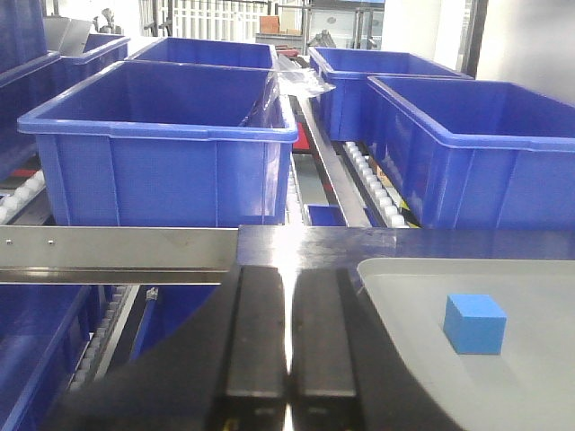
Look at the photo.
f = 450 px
- Please tell me whether the tray or the blue block is farther from the camera.
A. the blue block
B. the tray
- B
- How distant is the tray from the blue block?
A. 48 millimetres
B. 173 millimetres
C. 25 millimetres
D. 91 millimetres
- D
- Am I right that the blue block is wider than 30 millimetres?
A. Yes
B. No
- A
